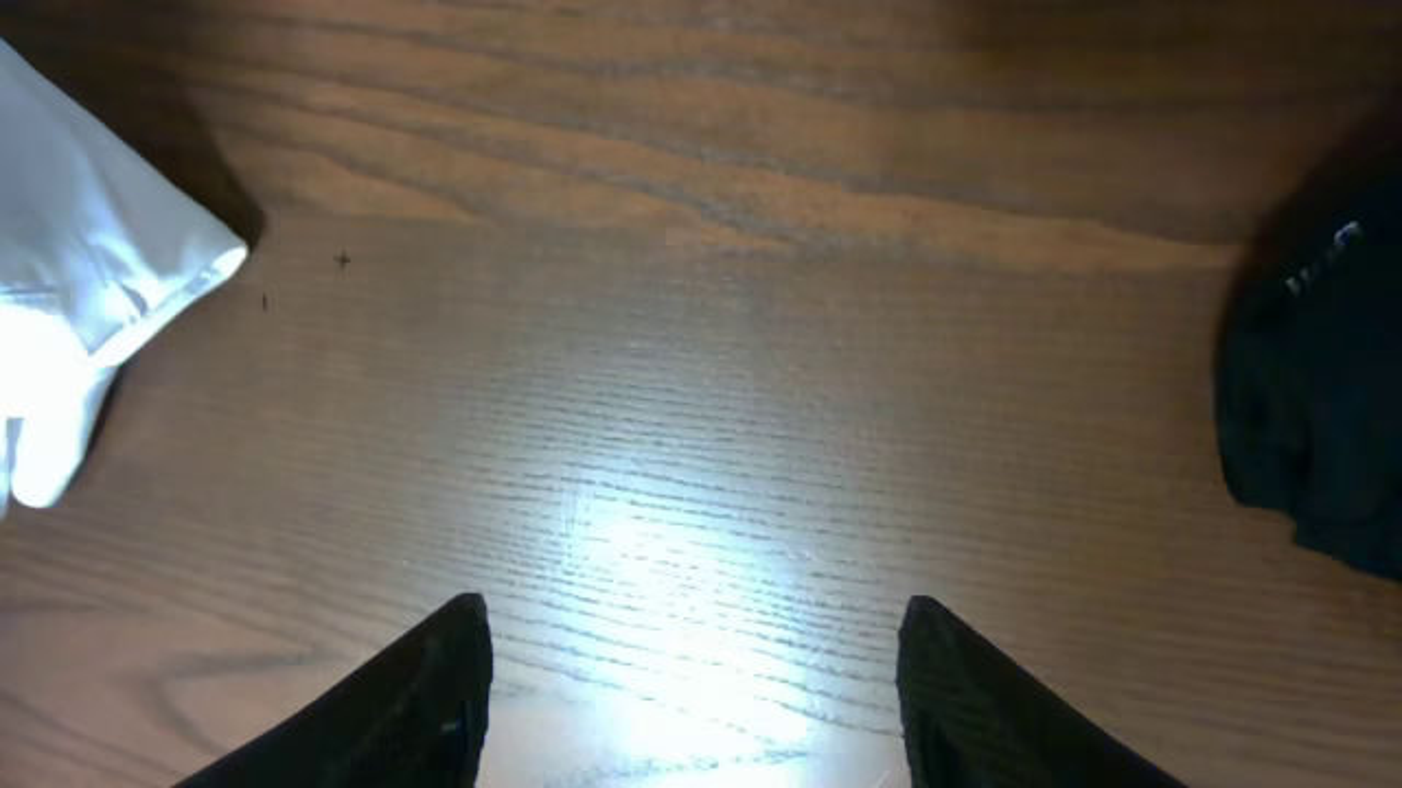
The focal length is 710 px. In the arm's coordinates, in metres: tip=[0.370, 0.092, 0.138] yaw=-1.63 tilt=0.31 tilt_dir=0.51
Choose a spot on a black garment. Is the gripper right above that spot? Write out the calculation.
Black garment: pixel (1311, 338)
Spot straight below the gripper: (771, 421)
Error right in the picture ≈ 0.134 m
Error up in the picture ≈ 0.034 m
Picture right, in the arm's axes = (cos(yaw), sin(yaw)) = (cos(-1.63), sin(-1.63)) = (-0.059, -0.998)
Picture up, in the arm's axes = (-sin(yaw), cos(yaw)) = (0.998, -0.059)
Move = error right × picture right + error up × picture up = 0.134 × (-0.059, -0.998) + 0.034 × (0.998, -0.059) = (0.026, -0.136) m
New position = tip + move = (0.370, 0.092) + (0.026, -0.136) = (0.396, -0.044) m
Distance to move = √(0.026² + (-0.136)²) = 0.138 m
Lined up (within 0.02 m)? 0.138 ≥ 0.02, so no
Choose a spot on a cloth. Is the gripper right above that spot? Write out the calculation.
Cloth: pixel (115, 250)
Spot straight below the gripper: (771, 421)
Error right in the picture ≈ -0.218 m
Error up in the picture ≈ 0.056 m
Picture right, in the arm's axes = (cos(yaw), sin(yaw)) = (cos(-1.63), sin(-1.63)) = (-0.059, -0.998)
Picture up, in the arm's axes = (-sin(yaw), cos(yaw)) = (0.998, -0.059)
Move = error right × picture right + error up × picture up = -0.218 × (-0.059, -0.998) + 0.056 × (0.998, -0.059) = (0.069, 0.214) m
New position = tip + move = (0.370, 0.092) + (0.069, 0.214) = (0.439, 0.306) m
Distance to move = √(0.069² + 0.214²) = 0.225 m
Lined up (within 0.02 m)? 0.225 ≥ 0.02, so no
